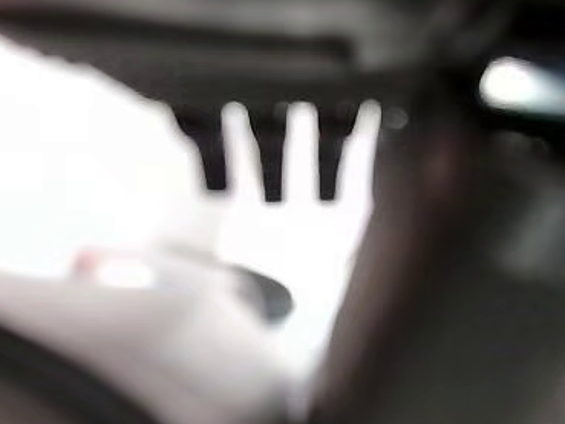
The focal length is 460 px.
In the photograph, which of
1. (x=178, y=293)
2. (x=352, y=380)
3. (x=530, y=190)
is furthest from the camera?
(x=178, y=293)

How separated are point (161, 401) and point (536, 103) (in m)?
0.077

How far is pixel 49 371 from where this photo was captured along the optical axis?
0.081 meters

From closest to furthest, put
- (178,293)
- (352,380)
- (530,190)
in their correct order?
(530,190)
(352,380)
(178,293)

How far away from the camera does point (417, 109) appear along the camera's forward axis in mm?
58

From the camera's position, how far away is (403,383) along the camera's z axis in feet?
0.207

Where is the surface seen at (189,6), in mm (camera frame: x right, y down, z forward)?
(-9, -21, 49)

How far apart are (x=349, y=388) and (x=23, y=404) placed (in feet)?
0.181

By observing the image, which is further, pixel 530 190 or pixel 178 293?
pixel 178 293

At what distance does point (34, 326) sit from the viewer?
8.5cm

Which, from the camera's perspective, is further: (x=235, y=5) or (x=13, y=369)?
(x=13, y=369)

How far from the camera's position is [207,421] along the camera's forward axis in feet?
0.283

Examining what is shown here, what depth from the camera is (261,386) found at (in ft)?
0.336

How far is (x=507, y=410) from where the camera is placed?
6.2 cm

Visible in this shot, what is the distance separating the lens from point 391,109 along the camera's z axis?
6.3cm

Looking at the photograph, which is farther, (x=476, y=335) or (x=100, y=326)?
(x=100, y=326)

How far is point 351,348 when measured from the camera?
0.070 meters

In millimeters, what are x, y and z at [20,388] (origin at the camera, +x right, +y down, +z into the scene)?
(-45, 30, 80)

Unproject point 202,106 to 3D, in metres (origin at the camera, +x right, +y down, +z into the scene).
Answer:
(-0.013, -0.017, 0.079)

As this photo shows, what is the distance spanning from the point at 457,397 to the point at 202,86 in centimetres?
5.6

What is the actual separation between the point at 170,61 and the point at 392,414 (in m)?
0.058

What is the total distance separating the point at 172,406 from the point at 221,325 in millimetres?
35

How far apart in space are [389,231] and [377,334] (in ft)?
0.049
